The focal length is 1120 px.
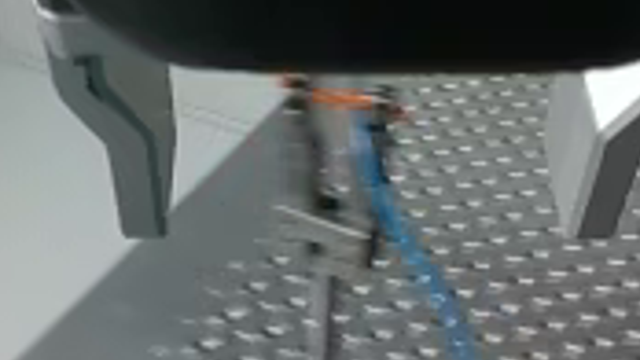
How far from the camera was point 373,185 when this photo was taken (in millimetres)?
317

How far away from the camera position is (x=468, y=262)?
50.5 centimetres

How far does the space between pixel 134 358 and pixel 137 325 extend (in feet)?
0.063

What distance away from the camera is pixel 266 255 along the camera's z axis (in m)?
0.506

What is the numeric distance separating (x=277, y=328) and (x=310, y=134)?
166 mm

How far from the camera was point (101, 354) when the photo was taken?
0.455 m

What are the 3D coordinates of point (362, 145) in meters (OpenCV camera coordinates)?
(0.012, -0.010, 0.310)

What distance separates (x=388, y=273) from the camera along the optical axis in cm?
49.8

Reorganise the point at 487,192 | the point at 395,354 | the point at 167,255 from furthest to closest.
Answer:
the point at 487,192 → the point at 167,255 → the point at 395,354

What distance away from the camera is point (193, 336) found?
46.4cm

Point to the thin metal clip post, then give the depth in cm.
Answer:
(325,244), 33.6 cm

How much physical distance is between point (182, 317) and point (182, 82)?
1.365 meters

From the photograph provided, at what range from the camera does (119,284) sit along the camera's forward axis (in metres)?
0.488

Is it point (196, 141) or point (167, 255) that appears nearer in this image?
point (167, 255)

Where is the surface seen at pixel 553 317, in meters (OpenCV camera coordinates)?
(0.099, 0.058, 0.480)

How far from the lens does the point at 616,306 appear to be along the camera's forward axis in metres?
0.486

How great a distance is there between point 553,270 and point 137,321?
7.26 inches

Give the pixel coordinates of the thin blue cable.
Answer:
[446, 321]
